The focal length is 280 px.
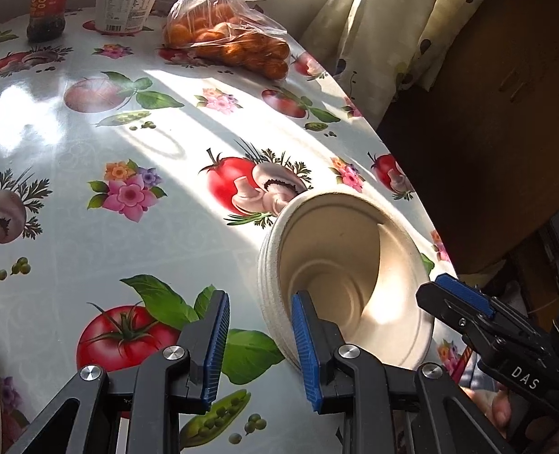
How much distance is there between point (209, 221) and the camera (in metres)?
0.201

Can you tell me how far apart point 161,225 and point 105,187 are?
53 mm

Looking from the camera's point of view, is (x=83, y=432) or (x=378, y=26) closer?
(x=83, y=432)

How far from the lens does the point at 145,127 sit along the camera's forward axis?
8.73 inches

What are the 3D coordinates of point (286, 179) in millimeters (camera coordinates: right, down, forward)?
(7, -47, 269)

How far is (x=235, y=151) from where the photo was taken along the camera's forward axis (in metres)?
0.258

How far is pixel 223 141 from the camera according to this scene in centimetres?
25.8

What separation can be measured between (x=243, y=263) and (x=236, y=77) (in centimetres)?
28.6

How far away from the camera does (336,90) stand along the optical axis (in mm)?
425

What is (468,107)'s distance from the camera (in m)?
0.742

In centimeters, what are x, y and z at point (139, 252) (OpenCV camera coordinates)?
(-8.9, 1.6, 16.2)

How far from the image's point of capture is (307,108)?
0.390 metres

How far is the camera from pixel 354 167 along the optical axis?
13.70 inches

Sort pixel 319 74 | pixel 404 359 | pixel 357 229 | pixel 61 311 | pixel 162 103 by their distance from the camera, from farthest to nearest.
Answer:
1. pixel 319 74
2. pixel 162 103
3. pixel 357 229
4. pixel 404 359
5. pixel 61 311

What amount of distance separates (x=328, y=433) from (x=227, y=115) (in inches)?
12.26

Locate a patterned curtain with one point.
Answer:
(391,1)

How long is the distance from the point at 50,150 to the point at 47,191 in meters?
0.044

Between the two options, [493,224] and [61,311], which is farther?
[493,224]

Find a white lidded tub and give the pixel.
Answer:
[127, 4]
